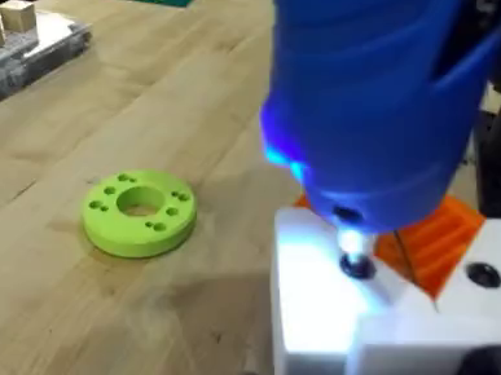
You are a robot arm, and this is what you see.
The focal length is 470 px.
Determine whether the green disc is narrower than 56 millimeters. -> no
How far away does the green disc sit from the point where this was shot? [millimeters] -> 394 millimeters
